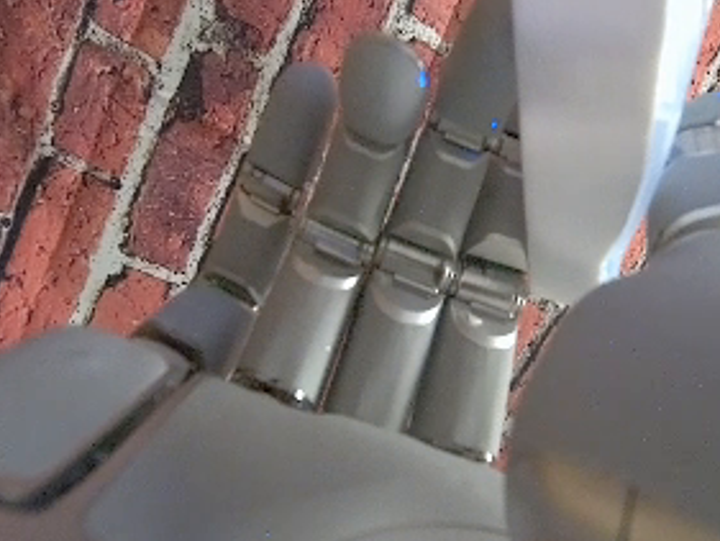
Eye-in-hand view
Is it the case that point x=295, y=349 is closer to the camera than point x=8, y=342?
Yes

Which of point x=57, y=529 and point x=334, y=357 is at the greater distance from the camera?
Point x=334, y=357

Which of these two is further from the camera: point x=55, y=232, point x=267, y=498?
Point x=55, y=232

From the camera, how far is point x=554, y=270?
~10.8 centimetres

